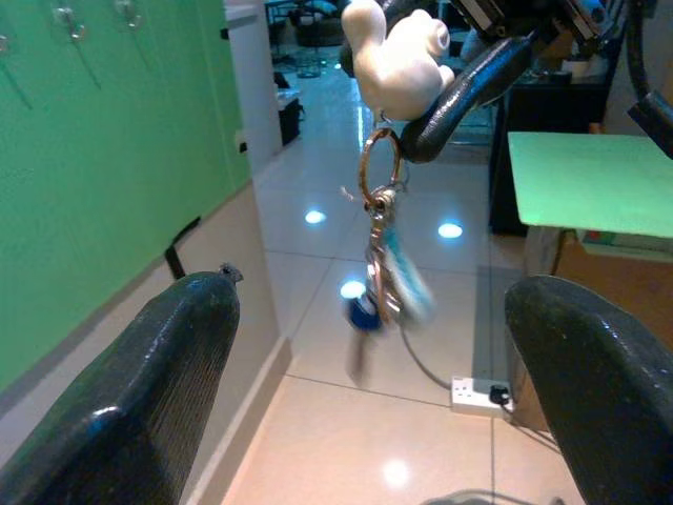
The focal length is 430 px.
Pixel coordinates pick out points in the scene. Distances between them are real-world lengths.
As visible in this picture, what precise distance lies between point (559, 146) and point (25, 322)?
973 millimetres

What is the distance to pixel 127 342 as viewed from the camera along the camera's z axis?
0.225 ft

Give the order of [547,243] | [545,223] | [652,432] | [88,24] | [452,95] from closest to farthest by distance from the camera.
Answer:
[652,432] → [452,95] → [88,24] → [545,223] → [547,243]

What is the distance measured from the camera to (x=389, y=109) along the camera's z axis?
152 millimetres

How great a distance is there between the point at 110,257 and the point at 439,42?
516 millimetres

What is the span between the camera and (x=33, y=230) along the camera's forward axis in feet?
1.45

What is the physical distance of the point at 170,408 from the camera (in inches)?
2.62

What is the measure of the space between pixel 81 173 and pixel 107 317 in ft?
0.62

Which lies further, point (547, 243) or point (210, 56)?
point (547, 243)

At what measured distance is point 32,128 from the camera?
1.401ft

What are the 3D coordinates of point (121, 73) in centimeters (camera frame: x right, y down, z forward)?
(-26.8, -22.1, 52.1)

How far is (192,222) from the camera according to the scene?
70.6cm

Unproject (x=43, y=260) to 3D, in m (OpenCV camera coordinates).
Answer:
(-0.318, 0.006, 0.458)

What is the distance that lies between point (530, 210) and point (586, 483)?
70.4 centimetres

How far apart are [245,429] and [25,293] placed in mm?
649

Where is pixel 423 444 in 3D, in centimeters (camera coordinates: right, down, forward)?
(18.5, 42.9, 97.4)

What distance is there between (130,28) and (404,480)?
0.94 m

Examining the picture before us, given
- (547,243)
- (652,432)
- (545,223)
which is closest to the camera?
(652,432)

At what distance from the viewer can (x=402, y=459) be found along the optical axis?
951 millimetres

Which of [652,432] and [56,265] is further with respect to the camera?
[56,265]

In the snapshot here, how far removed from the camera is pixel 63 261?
0.48 metres

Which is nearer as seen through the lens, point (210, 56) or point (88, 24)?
point (88, 24)

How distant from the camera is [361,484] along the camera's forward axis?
913mm
